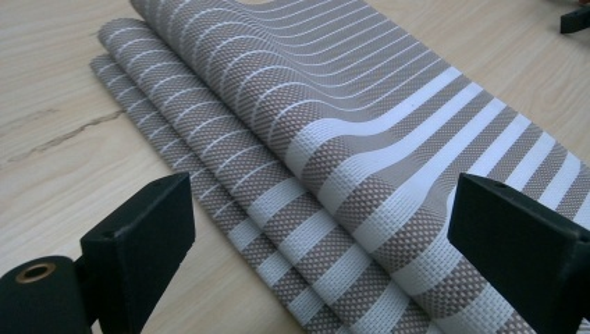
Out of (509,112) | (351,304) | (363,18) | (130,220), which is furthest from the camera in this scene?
(363,18)

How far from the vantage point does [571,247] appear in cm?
6.0

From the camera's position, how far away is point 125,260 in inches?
2.40

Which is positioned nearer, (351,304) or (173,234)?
(173,234)

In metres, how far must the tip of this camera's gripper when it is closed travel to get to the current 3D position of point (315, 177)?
0.022

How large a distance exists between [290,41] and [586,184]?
247 mm

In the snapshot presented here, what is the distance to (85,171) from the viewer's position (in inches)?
6.65

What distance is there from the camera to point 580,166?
22.4 centimetres

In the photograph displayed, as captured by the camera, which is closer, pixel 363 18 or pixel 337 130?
pixel 337 130

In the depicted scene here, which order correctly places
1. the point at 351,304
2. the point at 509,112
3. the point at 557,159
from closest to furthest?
the point at 351,304
the point at 557,159
the point at 509,112

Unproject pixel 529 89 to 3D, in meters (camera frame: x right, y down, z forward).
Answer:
(0.217, -0.072, 0.277)

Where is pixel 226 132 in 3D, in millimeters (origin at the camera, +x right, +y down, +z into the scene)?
(-37, -18, 161)

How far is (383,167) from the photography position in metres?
0.141

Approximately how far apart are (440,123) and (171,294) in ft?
0.703

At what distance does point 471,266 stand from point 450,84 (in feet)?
0.640

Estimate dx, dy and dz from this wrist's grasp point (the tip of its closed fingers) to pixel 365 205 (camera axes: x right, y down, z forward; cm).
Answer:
(1.9, 0.8, 1.2)

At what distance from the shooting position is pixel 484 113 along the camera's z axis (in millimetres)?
247

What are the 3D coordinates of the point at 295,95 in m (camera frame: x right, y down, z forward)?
(0.000, -0.034, 0.144)

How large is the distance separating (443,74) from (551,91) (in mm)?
112

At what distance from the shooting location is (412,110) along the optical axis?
0.769ft

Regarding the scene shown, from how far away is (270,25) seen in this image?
264 mm

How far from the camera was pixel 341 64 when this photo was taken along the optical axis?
0.821ft

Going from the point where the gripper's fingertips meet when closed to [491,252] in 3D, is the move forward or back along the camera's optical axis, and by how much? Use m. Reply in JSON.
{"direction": "back", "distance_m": 0.036}

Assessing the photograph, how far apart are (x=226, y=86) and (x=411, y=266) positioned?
0.120 m

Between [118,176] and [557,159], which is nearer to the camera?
[118,176]

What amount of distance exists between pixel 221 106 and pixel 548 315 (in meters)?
0.157

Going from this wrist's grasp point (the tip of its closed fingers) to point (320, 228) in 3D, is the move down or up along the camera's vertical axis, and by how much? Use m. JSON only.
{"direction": "down", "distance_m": 0.021}
